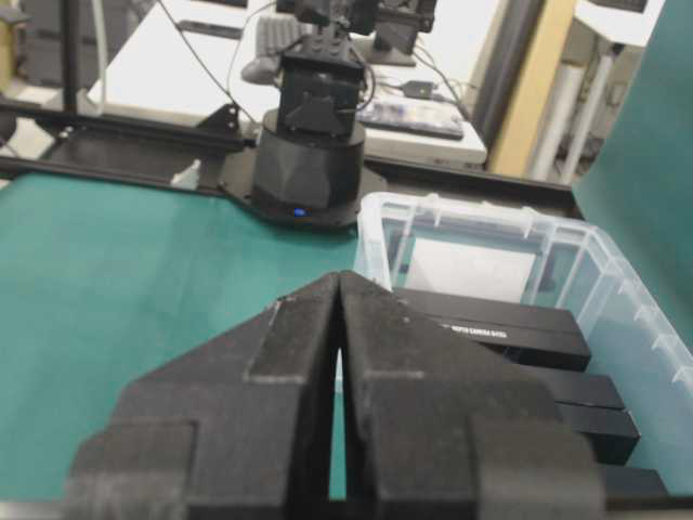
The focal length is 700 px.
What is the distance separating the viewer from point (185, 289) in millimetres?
659

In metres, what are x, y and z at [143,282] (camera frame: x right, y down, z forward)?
(-0.186, 0.011, 0.659)

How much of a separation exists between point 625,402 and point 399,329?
38.1 cm

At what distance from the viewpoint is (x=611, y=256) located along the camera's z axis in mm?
487

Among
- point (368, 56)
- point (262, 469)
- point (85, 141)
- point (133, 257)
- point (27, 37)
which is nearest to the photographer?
point (262, 469)

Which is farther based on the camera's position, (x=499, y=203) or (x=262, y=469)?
(x=499, y=203)

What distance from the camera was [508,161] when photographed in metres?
1.713

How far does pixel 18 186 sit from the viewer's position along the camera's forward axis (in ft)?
2.538

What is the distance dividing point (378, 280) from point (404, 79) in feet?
3.319

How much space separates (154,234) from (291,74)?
221 millimetres

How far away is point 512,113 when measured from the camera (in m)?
1.659

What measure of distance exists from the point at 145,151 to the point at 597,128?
7.067 ft

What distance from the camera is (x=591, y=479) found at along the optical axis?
0.239 ft

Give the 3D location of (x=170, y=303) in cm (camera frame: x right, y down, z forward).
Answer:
(-15.5, 3.1, 63.6)

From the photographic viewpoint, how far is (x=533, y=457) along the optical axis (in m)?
0.078

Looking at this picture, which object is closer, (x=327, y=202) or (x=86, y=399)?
(x=86, y=399)

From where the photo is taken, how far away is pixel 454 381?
3.50 inches

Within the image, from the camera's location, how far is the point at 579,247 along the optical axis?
531 mm

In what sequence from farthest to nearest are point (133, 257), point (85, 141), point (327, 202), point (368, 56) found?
point (368, 56)
point (85, 141)
point (327, 202)
point (133, 257)

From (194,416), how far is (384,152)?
1.078 m

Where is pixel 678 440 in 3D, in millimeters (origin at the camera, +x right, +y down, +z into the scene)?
(187, 95, 391)

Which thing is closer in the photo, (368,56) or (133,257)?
(133,257)

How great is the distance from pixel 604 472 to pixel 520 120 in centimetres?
140.5
